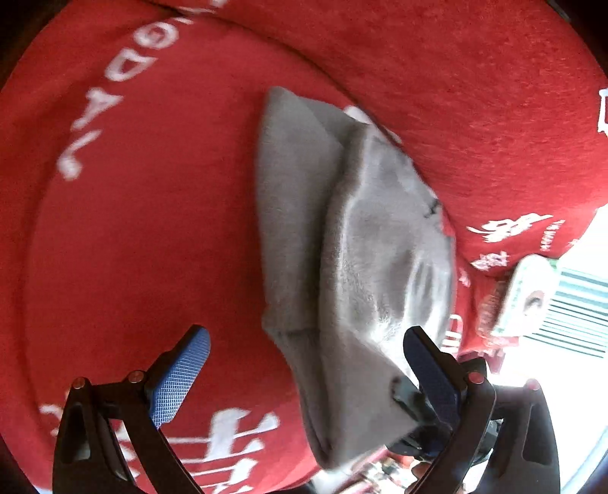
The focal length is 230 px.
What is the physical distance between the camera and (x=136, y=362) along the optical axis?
0.320 ft

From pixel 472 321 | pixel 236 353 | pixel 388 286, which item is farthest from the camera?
pixel 472 321

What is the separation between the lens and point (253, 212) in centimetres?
14.2

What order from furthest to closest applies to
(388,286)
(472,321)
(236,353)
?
(472,321), (388,286), (236,353)

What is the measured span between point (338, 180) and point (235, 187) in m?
0.080

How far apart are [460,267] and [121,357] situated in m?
0.816

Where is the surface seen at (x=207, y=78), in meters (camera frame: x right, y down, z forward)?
(-0.065, -0.120, 0.112)

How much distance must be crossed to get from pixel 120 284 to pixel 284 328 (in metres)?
0.098

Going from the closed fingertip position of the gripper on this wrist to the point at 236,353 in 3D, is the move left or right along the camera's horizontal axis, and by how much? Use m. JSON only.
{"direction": "left", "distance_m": 0.043}

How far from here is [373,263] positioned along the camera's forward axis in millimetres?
198

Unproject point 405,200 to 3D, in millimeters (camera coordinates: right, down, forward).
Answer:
(117, -66, 248)

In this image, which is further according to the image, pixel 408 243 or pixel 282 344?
pixel 408 243

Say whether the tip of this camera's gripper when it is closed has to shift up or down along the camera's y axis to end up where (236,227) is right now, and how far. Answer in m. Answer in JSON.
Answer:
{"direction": "up", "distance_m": 0.053}

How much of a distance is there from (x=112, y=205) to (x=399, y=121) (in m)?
0.233

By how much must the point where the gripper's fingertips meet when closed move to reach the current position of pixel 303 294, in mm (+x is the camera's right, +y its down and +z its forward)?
(-1, -12, 14)

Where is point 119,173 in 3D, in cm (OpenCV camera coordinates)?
(-10.1, -4.6, 9.1)

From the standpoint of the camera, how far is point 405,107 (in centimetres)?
15.6

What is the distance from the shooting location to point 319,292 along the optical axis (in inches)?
5.84

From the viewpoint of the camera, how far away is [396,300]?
22.3cm

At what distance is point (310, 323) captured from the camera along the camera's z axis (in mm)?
145

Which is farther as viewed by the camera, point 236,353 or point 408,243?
point 408,243

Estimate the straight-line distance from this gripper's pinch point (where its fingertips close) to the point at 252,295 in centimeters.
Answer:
3.7

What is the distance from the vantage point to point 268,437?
155mm

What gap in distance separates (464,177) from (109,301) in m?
0.359

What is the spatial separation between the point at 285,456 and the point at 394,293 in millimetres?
206

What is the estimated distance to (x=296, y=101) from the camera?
0.148 m
